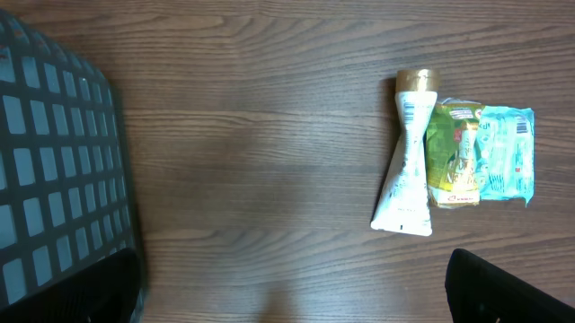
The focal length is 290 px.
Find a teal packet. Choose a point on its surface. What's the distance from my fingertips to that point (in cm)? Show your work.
Where the fingertips would meet: at (285, 265), depth ≈ 9.5 cm
Teal packet: at (506, 131), depth ≈ 37.0 cm
Ahead = object depth - fingertip depth = 37.0 - 9.5 = 27.5 cm
Right of the fingertips ≈ 28.0 cm
Down from the fingertips ≈ -7.4 cm
Straight-line distance = √(ahead² + right² + down²) = √(27.5² + 28.0² + (-7.4)²) = 39.9 cm
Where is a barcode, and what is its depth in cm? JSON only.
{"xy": [408, 106], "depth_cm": 33.8}
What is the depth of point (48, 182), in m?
0.225
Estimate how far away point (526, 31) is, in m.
0.387
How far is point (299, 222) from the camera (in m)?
0.405
